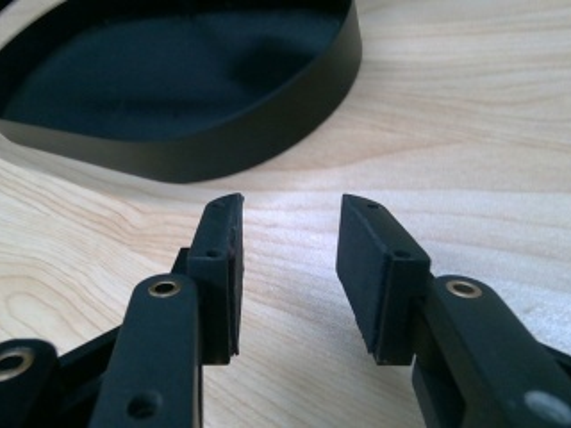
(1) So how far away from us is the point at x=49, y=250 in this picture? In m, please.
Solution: The camera is 0.19 m from the point at x=49, y=250.
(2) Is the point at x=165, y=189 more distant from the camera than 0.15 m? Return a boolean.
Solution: True
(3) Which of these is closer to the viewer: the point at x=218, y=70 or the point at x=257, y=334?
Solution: The point at x=257, y=334 is the nearer one.
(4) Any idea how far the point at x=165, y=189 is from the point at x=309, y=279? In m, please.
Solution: Just about 0.09 m.
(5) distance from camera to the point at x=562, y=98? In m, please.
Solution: I'd estimate 0.15 m.
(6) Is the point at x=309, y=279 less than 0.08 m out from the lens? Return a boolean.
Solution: False
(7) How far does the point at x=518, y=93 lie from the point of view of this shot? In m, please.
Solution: About 0.16 m.
